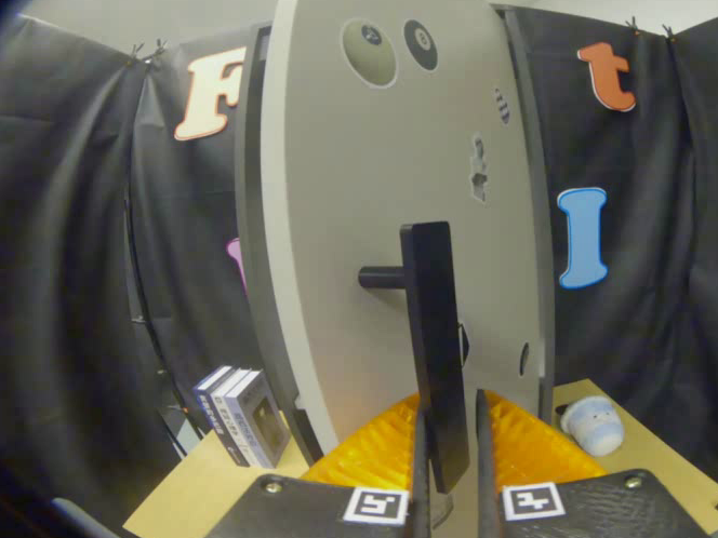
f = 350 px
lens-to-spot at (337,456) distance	0.098 metres
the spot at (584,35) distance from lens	0.604 metres
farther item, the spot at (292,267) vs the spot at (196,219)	the spot at (196,219)
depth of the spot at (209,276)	0.822 metres
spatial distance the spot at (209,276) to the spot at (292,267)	0.793 metres
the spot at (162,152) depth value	0.791 metres
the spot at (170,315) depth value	0.846 metres
